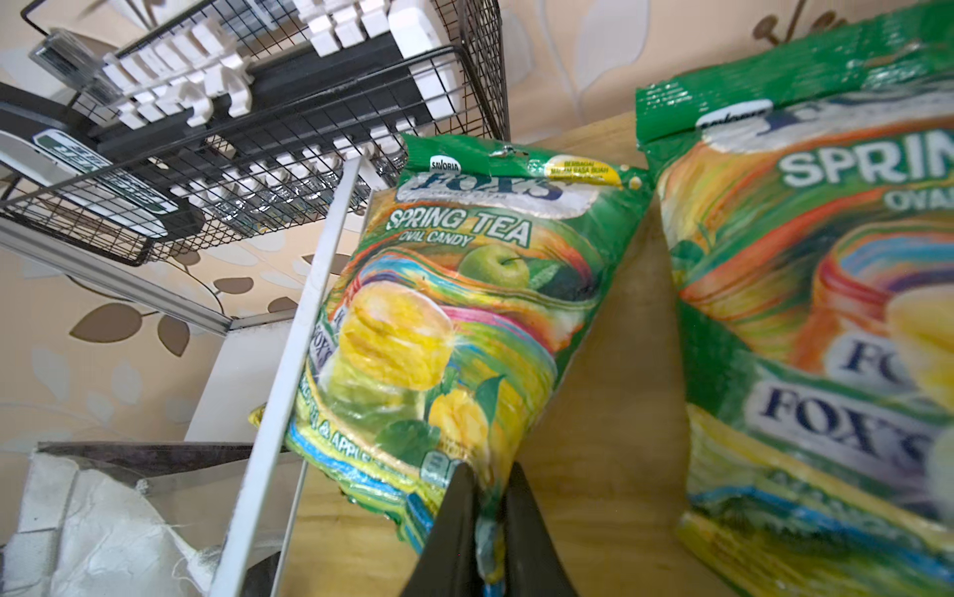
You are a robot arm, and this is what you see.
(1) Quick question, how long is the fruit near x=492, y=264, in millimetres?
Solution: 21 mm.
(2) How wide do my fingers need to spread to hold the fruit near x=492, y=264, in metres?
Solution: 0.013 m.
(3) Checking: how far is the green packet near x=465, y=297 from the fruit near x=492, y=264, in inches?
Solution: 0.5 in.
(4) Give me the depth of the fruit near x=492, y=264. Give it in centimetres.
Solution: 10.3 cm.
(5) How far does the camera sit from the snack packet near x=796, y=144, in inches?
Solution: 3.6 in.
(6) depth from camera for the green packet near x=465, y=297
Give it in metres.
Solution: 0.099 m.
